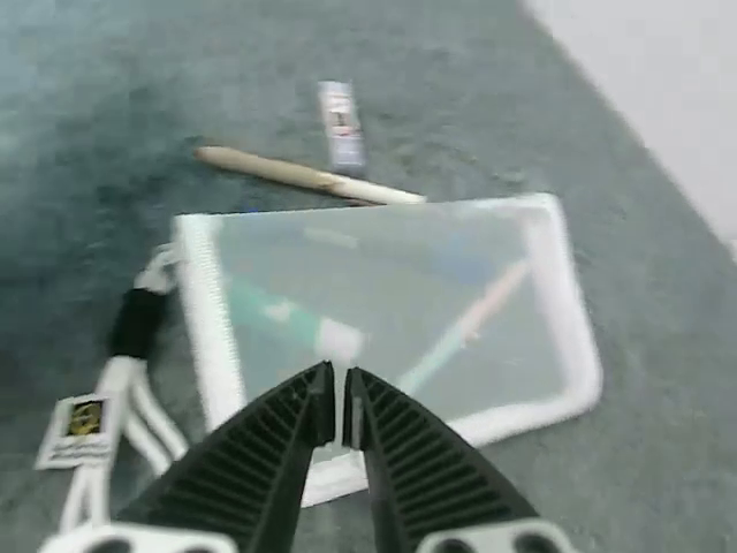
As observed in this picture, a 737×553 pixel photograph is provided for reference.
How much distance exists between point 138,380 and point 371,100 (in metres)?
0.22

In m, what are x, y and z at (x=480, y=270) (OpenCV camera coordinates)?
(0.062, -0.004, 0.319)

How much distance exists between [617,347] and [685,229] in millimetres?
146

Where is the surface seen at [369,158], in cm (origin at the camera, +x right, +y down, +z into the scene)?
(-0.6, -7.3, 32.0)

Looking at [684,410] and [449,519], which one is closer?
[449,519]

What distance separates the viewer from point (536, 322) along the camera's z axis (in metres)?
0.32

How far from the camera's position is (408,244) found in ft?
1.00

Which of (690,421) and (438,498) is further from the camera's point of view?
(690,421)

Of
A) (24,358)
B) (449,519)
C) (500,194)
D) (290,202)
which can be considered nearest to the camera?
(449,519)

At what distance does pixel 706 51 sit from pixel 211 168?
367mm

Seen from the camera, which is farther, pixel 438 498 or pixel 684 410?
pixel 684 410

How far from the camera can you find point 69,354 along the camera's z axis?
0.728 feet

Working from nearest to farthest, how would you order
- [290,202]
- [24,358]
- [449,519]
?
1. [449,519]
2. [24,358]
3. [290,202]

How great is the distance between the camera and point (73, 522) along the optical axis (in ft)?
0.65

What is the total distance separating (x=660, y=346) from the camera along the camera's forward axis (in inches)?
13.80

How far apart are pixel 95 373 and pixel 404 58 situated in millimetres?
283

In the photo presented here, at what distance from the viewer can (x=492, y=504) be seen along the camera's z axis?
0.09 metres

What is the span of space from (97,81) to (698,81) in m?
0.41

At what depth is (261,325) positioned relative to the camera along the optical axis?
245mm

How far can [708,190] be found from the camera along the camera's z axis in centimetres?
42.4

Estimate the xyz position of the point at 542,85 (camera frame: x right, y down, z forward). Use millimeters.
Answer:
(132, -155, 422)

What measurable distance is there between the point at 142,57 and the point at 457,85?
0.21m

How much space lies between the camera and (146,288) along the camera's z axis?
243mm
